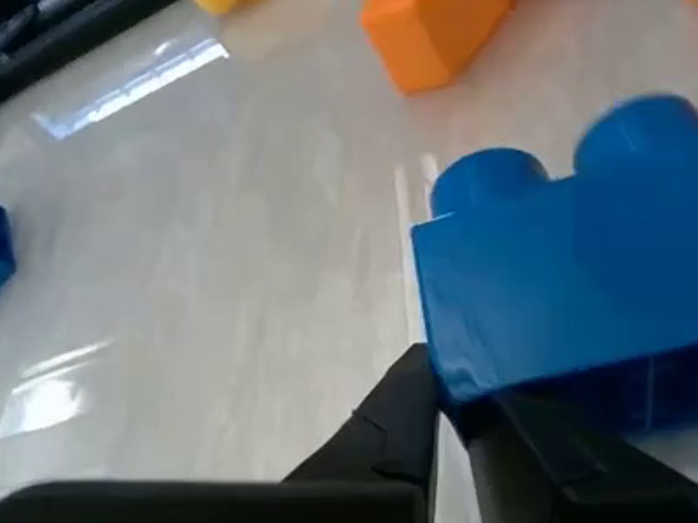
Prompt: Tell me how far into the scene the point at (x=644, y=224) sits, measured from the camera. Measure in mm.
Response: Approximately 90 mm.

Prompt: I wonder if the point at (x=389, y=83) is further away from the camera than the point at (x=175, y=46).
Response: No.

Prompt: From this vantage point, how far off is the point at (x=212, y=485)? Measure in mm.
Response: Approximately 36 mm.

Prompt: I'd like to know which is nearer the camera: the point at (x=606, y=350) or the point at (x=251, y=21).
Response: The point at (x=606, y=350).

